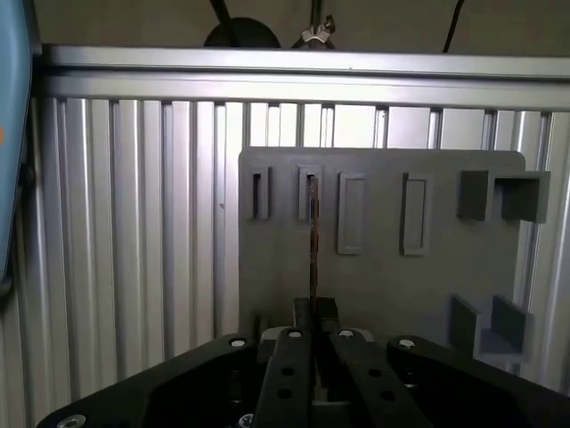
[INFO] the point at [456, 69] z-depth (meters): 0.248
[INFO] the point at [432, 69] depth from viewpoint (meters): 0.248
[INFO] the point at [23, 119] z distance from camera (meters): 0.229
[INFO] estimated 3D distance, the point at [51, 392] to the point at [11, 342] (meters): 0.052
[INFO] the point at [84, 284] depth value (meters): 0.277
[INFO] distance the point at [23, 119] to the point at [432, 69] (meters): 0.280
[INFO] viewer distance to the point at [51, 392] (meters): 0.289
